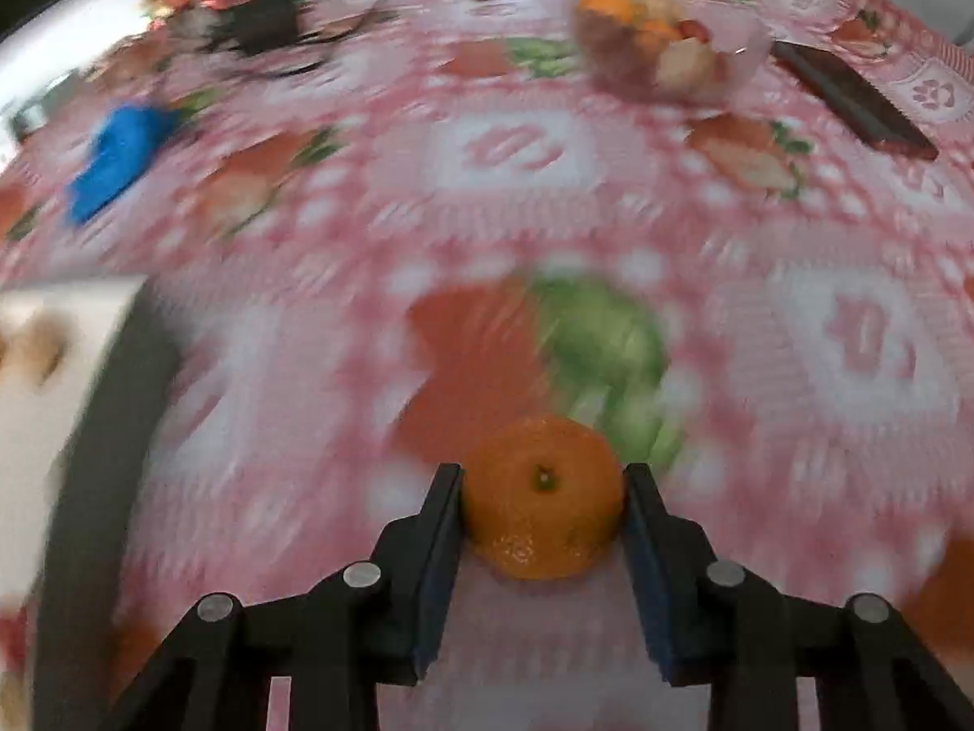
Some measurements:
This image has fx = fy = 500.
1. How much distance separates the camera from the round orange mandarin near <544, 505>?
About 9.8 centimetres from the camera.
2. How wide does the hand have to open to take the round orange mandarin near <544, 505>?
That'd be about 3.5 centimetres.
